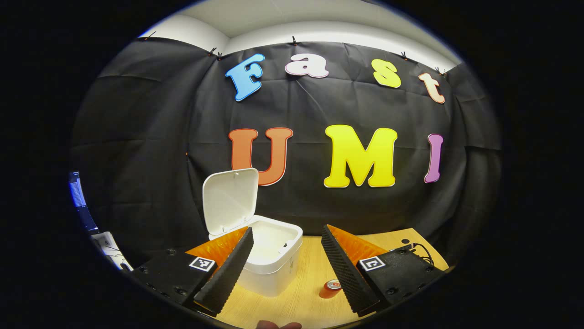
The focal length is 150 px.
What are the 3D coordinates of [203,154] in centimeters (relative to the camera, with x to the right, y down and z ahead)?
(-44.9, -7.7, 64.1)

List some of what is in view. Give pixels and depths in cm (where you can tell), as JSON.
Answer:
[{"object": "wooden desktop", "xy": [301, 292]}, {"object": "white garbage bin", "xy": [273, 270], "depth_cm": 23.5}, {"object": "red pop can", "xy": [329, 289]}]

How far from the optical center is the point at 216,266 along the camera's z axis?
6.2cm

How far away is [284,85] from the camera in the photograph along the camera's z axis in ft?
1.969

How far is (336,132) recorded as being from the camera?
57.0 centimetres

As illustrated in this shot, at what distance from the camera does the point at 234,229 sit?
1.149ft

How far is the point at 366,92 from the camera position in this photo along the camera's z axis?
54.4 centimetres

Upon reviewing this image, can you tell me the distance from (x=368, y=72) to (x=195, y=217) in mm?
1288

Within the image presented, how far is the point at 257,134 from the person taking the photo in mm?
631

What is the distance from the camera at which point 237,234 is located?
11.8 centimetres

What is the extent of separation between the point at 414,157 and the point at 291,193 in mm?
616

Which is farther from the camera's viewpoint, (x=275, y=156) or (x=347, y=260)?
(x=275, y=156)

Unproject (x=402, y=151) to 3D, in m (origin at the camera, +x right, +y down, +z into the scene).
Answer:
(0.508, -0.084, 0.525)

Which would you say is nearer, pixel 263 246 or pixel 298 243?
pixel 298 243

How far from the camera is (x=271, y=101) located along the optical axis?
61.4 cm

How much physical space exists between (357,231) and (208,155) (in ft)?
2.878

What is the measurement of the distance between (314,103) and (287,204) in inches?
20.65

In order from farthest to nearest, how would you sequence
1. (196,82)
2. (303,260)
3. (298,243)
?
(196,82) > (303,260) > (298,243)
